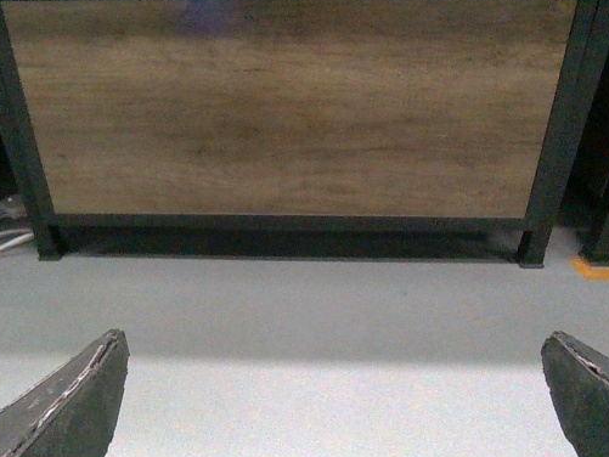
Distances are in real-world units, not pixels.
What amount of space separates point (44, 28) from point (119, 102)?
162mm

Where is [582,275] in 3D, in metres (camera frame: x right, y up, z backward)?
(0.581, -0.098, -1.017)

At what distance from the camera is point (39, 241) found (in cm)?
102.8

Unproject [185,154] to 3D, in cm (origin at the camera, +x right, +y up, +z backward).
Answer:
(-22.3, 13.7, -90.3)

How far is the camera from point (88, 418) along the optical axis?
8.1 centimetres

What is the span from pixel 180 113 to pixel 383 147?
0.37 meters

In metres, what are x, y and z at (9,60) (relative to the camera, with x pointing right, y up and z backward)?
(-0.511, 0.292, -0.824)

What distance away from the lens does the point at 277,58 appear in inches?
31.94

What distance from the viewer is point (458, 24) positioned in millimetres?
783

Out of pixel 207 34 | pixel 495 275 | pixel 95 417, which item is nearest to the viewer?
pixel 95 417

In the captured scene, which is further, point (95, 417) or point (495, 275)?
point (495, 275)

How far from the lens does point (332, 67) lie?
32.16 inches

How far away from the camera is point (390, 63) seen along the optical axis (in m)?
0.81

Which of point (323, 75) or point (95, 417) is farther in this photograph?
point (323, 75)

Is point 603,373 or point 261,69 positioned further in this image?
point 261,69

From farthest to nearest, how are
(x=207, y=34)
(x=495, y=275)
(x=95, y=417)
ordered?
1. (x=495, y=275)
2. (x=207, y=34)
3. (x=95, y=417)

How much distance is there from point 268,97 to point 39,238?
0.59 meters

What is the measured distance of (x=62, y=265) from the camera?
1054mm

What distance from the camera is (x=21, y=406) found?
72 millimetres

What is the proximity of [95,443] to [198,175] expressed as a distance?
2.846 feet

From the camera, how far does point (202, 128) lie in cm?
87.5

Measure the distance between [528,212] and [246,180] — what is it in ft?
1.81

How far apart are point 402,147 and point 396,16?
0.22 metres
